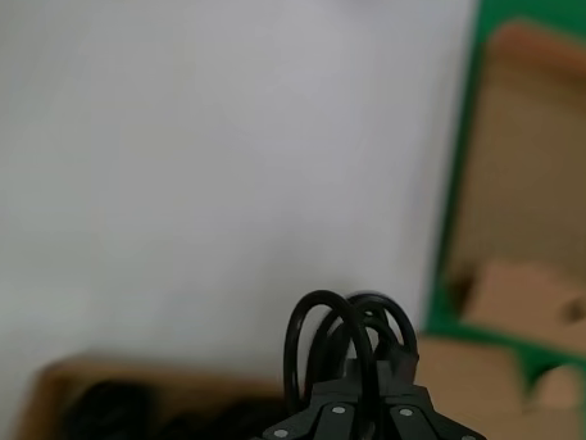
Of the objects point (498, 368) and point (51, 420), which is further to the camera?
point (498, 368)

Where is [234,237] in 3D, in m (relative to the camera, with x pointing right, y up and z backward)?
(-0.045, -0.013, -0.395)

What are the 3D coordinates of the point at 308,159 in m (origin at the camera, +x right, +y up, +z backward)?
(0.013, 0.051, -0.420)

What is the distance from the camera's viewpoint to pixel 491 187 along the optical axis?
0.443m

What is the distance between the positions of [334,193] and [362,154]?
0.044m

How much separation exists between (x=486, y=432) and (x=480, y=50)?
348 millimetres

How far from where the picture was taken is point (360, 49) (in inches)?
17.83

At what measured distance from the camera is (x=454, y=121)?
1.488 ft

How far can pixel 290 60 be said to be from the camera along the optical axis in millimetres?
435

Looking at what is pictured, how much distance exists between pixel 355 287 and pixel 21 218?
0.814 ft

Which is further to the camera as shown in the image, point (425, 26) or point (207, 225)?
point (425, 26)

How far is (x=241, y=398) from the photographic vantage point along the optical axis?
363mm

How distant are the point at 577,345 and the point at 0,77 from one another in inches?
19.01

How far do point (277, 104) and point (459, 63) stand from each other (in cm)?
18.9

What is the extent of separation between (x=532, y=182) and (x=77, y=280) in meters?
0.393

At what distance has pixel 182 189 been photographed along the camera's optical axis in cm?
39.4

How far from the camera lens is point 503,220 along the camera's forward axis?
43.9 cm

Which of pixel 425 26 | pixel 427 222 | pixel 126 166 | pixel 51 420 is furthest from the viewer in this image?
pixel 425 26

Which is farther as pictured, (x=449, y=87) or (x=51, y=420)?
(x=449, y=87)

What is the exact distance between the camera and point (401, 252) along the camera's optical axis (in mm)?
416

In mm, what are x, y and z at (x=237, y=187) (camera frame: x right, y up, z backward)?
(-43, 26, -403)

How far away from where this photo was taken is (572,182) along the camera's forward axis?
0.463 m

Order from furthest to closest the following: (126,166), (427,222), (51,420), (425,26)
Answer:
(425,26), (427,222), (126,166), (51,420)
